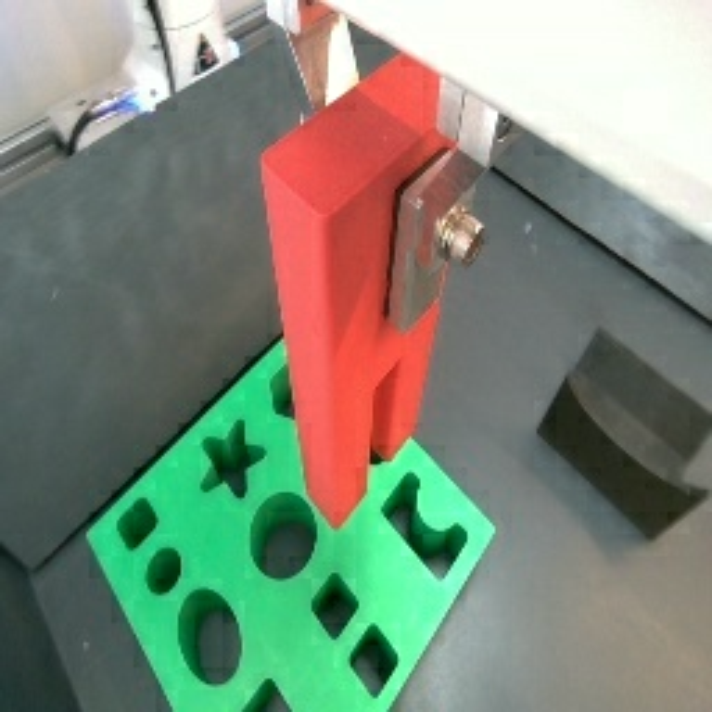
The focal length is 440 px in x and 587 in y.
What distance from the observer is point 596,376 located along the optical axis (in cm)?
45.0

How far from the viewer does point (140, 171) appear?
39.8 centimetres

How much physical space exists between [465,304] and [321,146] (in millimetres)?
428

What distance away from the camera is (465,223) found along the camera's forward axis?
117mm

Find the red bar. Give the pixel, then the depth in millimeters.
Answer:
[349, 310], 134 millimeters

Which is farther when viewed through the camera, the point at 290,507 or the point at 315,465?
the point at 290,507

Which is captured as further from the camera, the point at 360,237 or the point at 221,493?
the point at 221,493

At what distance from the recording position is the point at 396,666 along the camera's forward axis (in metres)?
0.307

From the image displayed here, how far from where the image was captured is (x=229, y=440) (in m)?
0.390

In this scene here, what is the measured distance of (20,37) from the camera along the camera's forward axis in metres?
0.622

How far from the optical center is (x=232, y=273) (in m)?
0.456

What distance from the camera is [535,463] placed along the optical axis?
0.426m

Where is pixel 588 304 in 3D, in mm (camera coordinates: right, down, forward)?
(288, -49, 518)

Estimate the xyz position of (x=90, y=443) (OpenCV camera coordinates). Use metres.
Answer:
(-0.233, 0.057, 0.391)

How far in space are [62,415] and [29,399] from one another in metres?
0.027

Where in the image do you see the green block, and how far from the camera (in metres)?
[282,543], 0.389 metres

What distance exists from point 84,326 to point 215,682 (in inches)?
9.89

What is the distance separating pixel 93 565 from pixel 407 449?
11.37 inches

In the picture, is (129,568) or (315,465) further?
(129,568)
